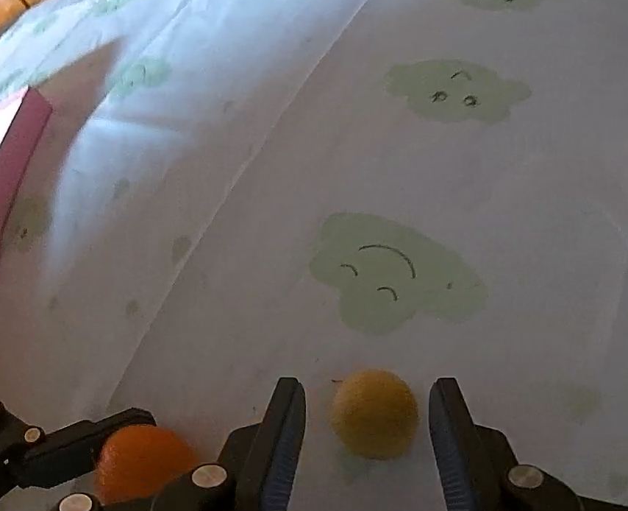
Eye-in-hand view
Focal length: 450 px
Query: What's the camera depth reading for the pink-walled tray at [1, 213]?
Result: 260 millimeters.
Query: Give me the depth of the smaller yellow fruit at [373, 412].
Result: 127 millimeters.
Query: Please report the distance between the lens and the spot at [253, 149].
Result: 213 millimeters.
Query: From the camera, how far is the spot at [379, 187]?
Result: 183 millimeters.
Query: Judging from the image, how far is the smaller yellow fruit at [373, 412] from the pink-walled tray at [1, 213]?
Result: 282 millimeters.
Query: How far is the spot at [373, 287] from where the picture was taken?
Result: 164 millimeters.
